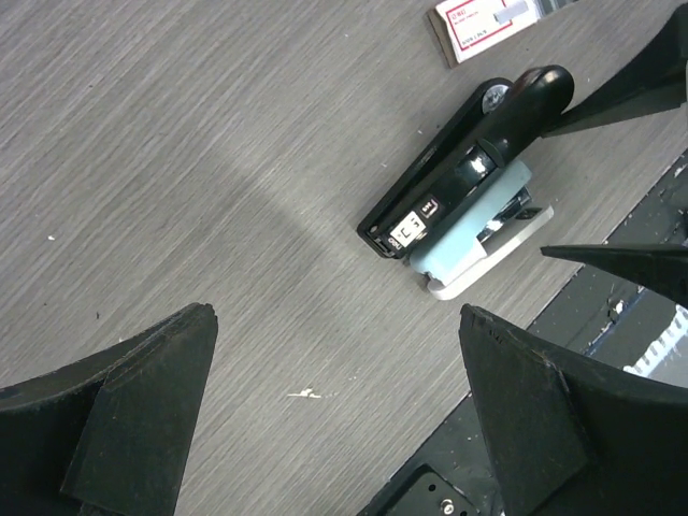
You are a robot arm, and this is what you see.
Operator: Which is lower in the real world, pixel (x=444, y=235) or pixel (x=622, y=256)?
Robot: pixel (x=444, y=235)
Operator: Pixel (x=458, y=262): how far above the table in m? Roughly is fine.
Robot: 0.03
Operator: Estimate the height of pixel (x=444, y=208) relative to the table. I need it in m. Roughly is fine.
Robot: 0.04
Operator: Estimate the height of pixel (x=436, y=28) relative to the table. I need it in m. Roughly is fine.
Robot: 0.00
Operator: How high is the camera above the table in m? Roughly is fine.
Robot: 0.28
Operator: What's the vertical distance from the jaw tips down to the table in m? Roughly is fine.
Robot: 0.14
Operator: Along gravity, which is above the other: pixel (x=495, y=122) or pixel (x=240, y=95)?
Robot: pixel (x=495, y=122)
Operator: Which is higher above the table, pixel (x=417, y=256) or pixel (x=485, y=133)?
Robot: pixel (x=485, y=133)
